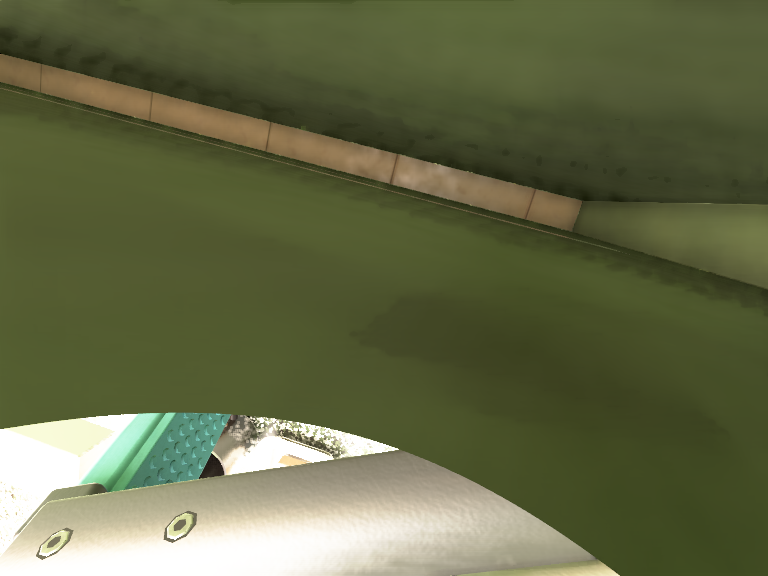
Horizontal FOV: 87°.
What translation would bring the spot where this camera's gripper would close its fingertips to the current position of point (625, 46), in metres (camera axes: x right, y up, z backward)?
(0.115, 0.128, -0.045)

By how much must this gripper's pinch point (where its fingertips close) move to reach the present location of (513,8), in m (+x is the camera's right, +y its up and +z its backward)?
(0.058, 0.140, -0.036)

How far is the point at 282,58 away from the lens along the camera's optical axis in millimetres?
410

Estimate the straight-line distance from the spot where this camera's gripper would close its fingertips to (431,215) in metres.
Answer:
0.076

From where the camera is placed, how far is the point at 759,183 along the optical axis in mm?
412

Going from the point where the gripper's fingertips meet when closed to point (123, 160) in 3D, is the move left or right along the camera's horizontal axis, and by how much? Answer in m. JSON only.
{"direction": "left", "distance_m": 0.066}

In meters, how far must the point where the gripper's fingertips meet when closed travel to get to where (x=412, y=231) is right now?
0.050

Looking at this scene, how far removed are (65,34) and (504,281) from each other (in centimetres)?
85.0

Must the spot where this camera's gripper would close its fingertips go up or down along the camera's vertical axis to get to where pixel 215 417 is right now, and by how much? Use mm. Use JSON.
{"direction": "down", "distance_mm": 29}

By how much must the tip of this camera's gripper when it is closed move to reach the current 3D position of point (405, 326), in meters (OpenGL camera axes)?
(0.000, 0.008, 0.117)

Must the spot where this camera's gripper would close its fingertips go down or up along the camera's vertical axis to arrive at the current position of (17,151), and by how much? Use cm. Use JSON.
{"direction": "up", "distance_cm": 3.5}

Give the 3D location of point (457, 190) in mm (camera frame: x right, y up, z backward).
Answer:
(239, 316, -1323)

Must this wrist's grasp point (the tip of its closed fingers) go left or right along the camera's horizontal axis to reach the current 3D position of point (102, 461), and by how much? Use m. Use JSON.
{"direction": "left", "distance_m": 0.068}

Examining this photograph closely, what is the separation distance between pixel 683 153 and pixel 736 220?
288mm

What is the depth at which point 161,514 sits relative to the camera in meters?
0.063

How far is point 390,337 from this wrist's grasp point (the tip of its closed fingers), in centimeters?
12.1

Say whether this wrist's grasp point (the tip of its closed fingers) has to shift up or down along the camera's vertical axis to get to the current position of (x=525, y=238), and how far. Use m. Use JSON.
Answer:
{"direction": "up", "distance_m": 0.038}

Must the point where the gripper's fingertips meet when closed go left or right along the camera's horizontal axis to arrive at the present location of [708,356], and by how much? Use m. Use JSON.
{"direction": "right", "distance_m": 0.041}

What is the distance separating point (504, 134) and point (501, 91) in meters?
0.192

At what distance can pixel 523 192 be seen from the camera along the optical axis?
1.290 metres
